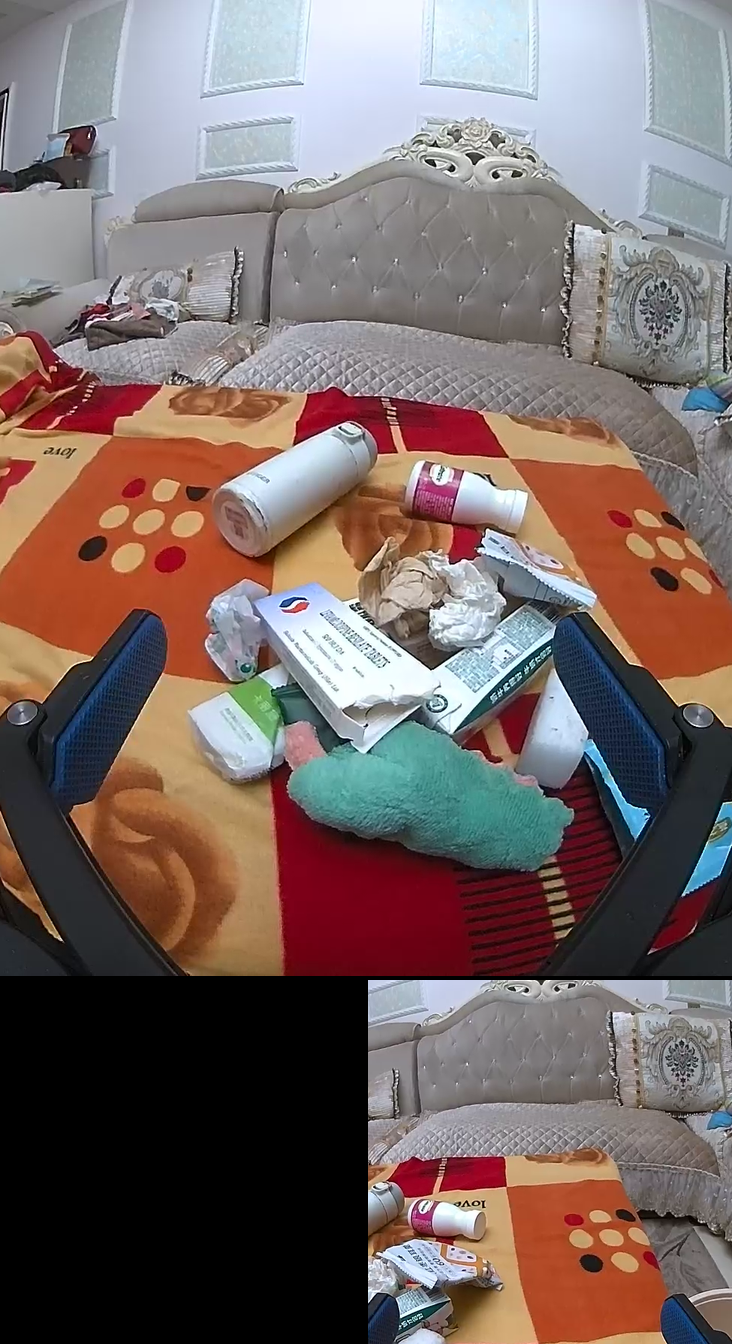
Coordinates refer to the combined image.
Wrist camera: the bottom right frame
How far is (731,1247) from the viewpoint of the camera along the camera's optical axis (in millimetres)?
1069

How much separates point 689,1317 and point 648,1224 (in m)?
1.251

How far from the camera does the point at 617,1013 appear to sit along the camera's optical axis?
148.1 centimetres

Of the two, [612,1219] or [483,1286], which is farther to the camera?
[612,1219]

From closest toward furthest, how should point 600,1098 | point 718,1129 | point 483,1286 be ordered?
point 483,1286
point 718,1129
point 600,1098

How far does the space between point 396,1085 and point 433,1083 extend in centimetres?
23.8

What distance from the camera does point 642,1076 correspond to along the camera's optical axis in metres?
1.477

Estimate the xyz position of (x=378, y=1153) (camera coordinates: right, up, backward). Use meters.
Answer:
(-0.745, 0.056, -1.246)

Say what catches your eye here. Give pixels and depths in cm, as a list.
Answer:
- pink-label bottle (446, 1221): 40.4 cm

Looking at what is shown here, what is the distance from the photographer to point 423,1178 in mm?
611

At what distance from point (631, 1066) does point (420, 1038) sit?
1241mm

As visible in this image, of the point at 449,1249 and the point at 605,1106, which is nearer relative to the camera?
the point at 449,1249

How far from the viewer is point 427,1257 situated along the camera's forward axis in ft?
0.971

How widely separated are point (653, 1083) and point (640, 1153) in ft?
1.646

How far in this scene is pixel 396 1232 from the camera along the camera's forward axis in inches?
17.21

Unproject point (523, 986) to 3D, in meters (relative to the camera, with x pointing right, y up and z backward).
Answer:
(-0.132, 1.046, -1.672)

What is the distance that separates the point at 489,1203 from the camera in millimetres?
509

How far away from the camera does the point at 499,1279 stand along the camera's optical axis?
0.329 meters
